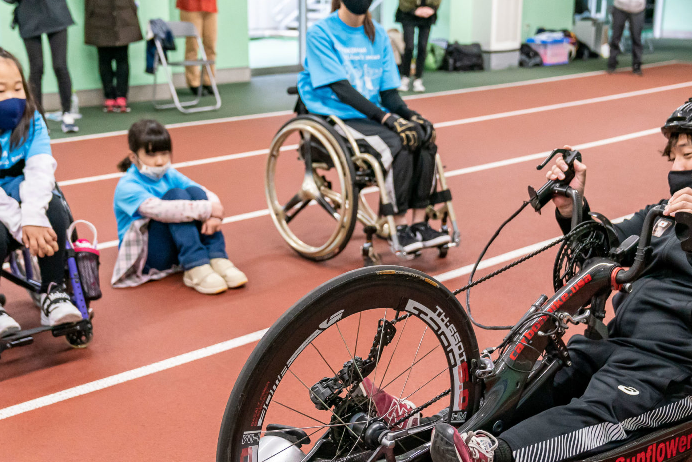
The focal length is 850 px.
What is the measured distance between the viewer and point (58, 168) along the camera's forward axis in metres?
5.92

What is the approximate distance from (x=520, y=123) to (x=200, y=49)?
333 cm

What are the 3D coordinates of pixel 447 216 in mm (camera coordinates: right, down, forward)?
(479, -70, 3984)

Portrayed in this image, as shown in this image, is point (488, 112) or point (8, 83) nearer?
point (8, 83)

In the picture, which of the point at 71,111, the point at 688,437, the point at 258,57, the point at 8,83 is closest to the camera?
the point at 688,437

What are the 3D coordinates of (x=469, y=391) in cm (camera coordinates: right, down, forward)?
(30, 39, 205)

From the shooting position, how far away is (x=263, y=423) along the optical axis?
182 cm

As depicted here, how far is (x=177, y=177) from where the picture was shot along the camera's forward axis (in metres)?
3.68

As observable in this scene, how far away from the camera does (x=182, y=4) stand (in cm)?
891

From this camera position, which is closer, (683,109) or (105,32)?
(683,109)

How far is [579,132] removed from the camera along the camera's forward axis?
7.31 metres

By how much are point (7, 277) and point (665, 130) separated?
2197 mm

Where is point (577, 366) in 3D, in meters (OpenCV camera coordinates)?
(0.63, 0.37, 2.31)

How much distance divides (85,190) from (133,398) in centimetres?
281

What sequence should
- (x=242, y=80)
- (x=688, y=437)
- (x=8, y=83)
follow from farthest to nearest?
(x=242, y=80), (x=8, y=83), (x=688, y=437)

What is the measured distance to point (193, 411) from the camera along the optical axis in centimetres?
265

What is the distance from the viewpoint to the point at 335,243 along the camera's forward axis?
387 centimetres

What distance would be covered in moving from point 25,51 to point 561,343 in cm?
685

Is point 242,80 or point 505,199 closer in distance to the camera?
point 505,199

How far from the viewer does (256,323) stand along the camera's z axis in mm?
3340

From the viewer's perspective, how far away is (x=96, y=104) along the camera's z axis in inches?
332

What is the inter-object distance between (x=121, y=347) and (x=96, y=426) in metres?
0.60

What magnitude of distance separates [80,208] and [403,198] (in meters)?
2.12
